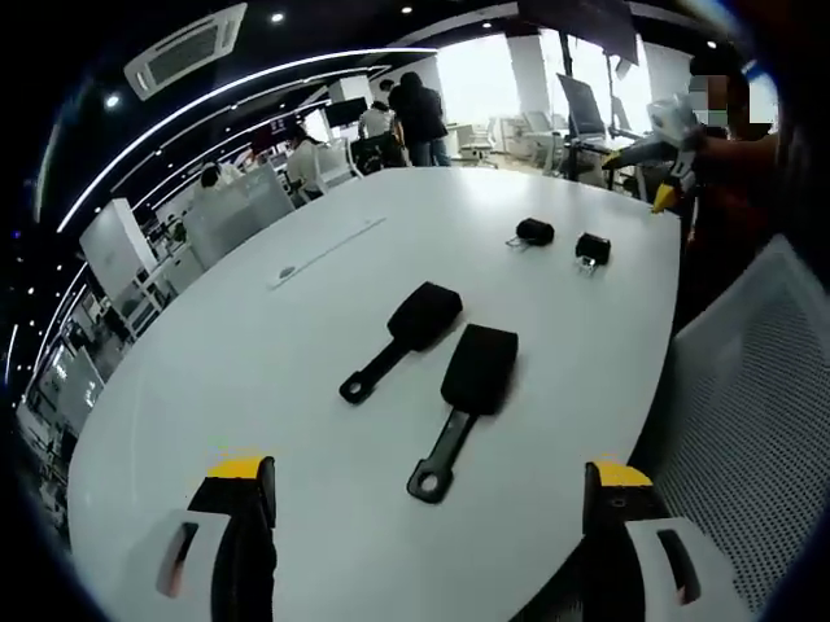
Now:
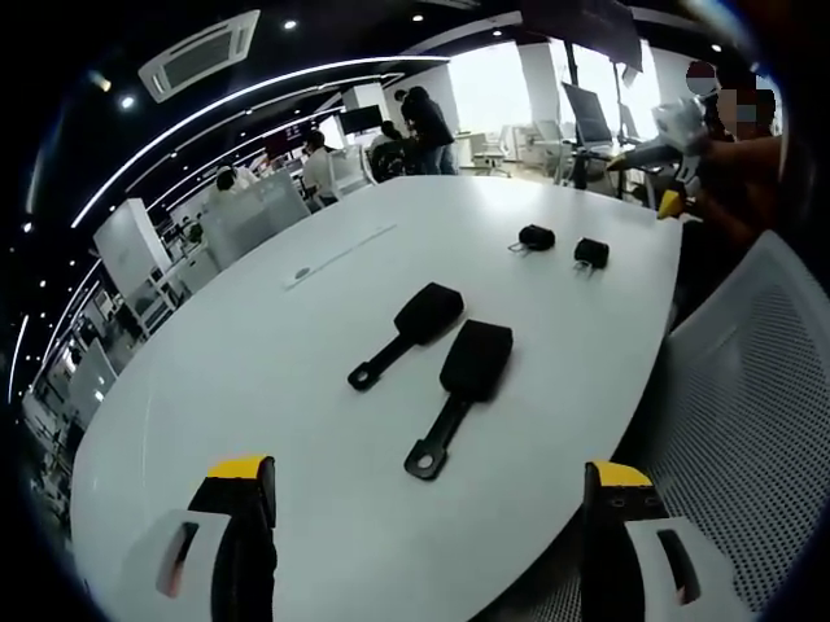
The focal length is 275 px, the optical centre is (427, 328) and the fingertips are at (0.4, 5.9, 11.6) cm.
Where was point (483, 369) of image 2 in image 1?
[487, 379]
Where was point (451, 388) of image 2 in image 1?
[454, 401]
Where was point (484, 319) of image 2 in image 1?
[486, 323]
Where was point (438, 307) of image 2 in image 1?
[435, 310]
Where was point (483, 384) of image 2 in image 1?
[487, 396]
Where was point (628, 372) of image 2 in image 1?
[635, 378]
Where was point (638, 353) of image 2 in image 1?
[645, 357]
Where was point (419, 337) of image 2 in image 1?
[415, 343]
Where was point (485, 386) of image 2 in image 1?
[490, 399]
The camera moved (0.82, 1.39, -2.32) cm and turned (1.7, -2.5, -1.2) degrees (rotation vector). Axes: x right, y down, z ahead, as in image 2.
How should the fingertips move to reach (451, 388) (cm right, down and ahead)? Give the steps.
In image 1: (454, 401)
Lens distortion: small
Without the rotation = (454, 401) rotated by (-1.7, 2.5, 1.2) degrees = (465, 411)
Shift in y = 411 - 388 = 23 px
Pixels from centre = 411 - 328 = 83 px
Depth = (focal length · move down - pixels from centre · move ahead) / shift = (275 · 1.39 - 83 · (-2.32)) / 23 = (382.25 - (-192.56)) / 23 = 574.81 / 23 = 25.0 cm
Right of the camera = (x - centre x) · depth / focal length = (451 - 427) · 25.0 / 275 = 2.2 cm
Down from the camera = (y - centre y) · depth / focal length = (388 - 328) · 25.0 / 275 = 5.5 cm
From the fingertips = (right, down, depth) - fingertips = (2.2, 5.5, 25.0) - (0.4, 5.9, 11.6) = (1.8, -0.4, 13.4) cm
Between the fingers? no
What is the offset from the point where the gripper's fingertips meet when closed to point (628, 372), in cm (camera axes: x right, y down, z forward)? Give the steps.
In image 1: (635, 378)
Lens distortion: too large to triangulate
Depth by eye ≈ 21.4 cm
Right of the camera ≈ 19.6 cm
Down from the camera ≈ 4.3 cm
From the fingertips = (right, down, depth) - fingertips = (19.6, 4.3, 21.4) - (0.4, 5.9, 11.6) = (19.2, -1.6, 9.8) cm
Between the fingers? no
